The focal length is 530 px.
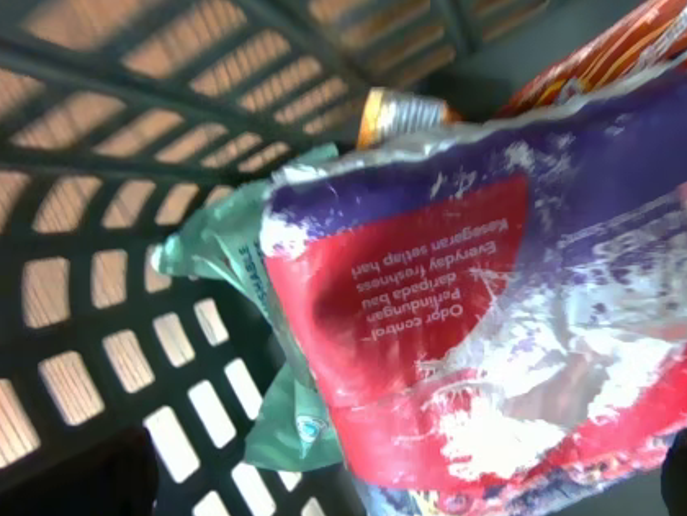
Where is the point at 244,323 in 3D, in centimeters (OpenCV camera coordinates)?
(-4.4, 3.0, 24.7)

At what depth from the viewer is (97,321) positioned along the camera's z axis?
7.35 inches

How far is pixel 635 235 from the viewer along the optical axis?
0.128 metres

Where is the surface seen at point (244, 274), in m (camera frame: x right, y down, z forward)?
(-0.036, 0.006, 0.204)

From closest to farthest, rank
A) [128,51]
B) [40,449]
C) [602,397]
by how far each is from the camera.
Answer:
1. [128,51]
2. [602,397]
3. [40,449]

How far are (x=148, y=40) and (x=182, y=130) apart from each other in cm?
4.7

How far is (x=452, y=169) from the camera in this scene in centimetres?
12.7

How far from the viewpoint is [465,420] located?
0.135m

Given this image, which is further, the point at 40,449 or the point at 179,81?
the point at 40,449

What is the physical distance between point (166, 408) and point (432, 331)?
0.116 metres

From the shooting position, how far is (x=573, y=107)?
0.138m

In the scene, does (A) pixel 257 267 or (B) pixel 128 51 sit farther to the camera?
(A) pixel 257 267

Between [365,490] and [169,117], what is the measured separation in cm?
11.9

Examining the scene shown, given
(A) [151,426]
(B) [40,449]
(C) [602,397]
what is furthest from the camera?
(A) [151,426]

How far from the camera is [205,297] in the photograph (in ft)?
0.772

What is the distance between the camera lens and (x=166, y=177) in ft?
0.613

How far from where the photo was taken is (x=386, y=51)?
0.539ft

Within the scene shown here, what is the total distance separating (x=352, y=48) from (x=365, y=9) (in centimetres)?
1.9

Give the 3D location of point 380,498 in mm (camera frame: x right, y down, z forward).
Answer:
(11, 71, 154)

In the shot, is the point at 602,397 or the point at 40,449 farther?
the point at 40,449

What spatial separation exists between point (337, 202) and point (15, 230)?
0.298ft

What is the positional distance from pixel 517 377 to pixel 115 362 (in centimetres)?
13.4

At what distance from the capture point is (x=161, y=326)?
211mm
